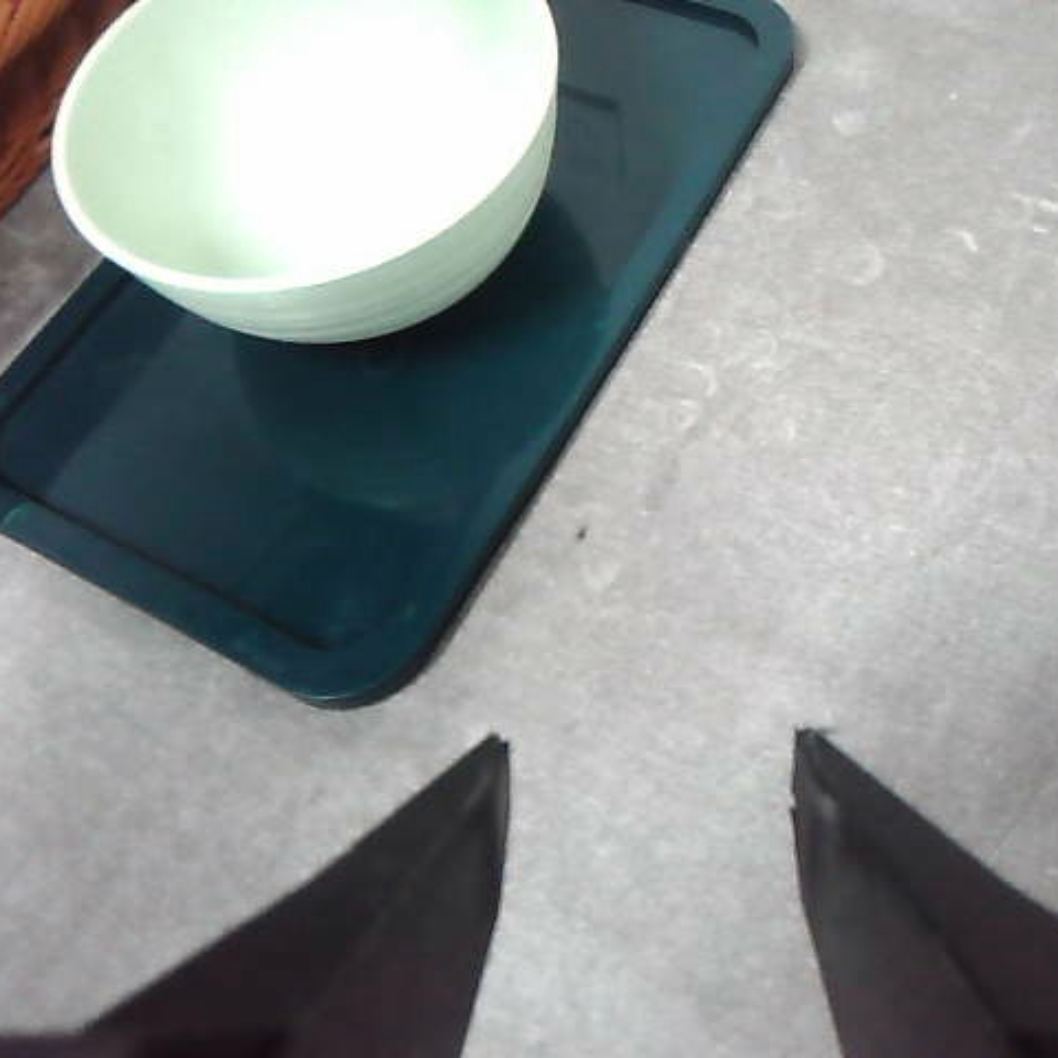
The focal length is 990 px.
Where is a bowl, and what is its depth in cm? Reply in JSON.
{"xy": [311, 155], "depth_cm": 30.4}
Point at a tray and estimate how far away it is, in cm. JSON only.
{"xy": [362, 497], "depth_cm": 27.5}
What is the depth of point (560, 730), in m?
0.247
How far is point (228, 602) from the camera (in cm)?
26.4
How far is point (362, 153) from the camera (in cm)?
30.8
